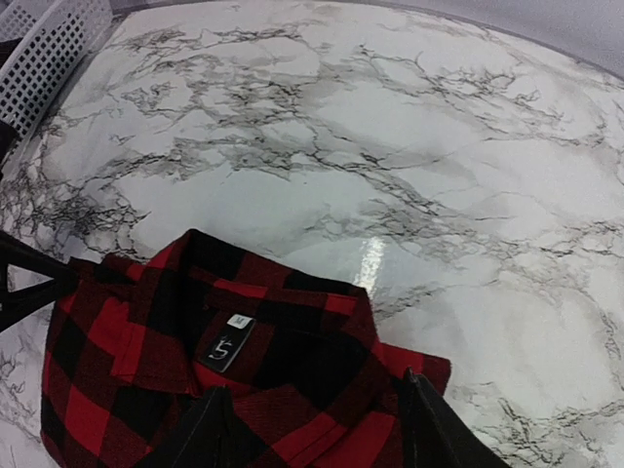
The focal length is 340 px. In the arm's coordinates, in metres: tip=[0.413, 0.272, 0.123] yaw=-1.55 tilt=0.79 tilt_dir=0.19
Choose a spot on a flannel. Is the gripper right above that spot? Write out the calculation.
Flannel: pixel (308, 380)
Where the gripper would land: (328, 378)
Error right in the image ≈ -0.009 m
Error up in the image ≈ -0.001 m
Image right, in the arm's axes = (cos(yaw), sin(yaw)) = (cos(-1.55), sin(-1.55)) = (0.021, -1.000)
Image up, in the arm's axes = (-sin(yaw), cos(yaw)) = (1.000, 0.021)
Move = error right × image right + error up × image up = -0.009 × (0.021, -1.000) + (-0.001) × (1.000, 0.021) = (-0.001, 0.009) m
Goal = tip + move = (0.413, 0.272) + (-0.001, 0.009) = (0.412, 0.281) m
Distance to move = √((-0.001)² + 0.009²) = 0.009 m
Lined up (within 0.02 m)? 0.009 < 0.02, so yes
